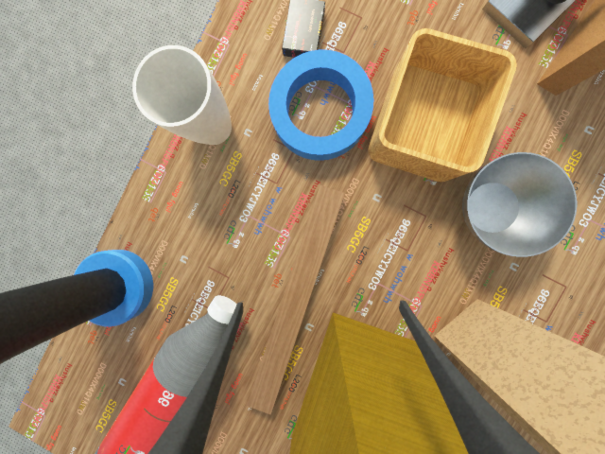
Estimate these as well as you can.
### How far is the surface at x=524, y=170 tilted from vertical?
31°

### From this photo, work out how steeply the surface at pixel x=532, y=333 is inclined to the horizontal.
90°

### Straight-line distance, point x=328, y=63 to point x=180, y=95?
6.4 in

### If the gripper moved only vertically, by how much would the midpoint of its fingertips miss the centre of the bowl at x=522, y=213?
8.1 in

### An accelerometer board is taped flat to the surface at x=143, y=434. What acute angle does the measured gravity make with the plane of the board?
84°

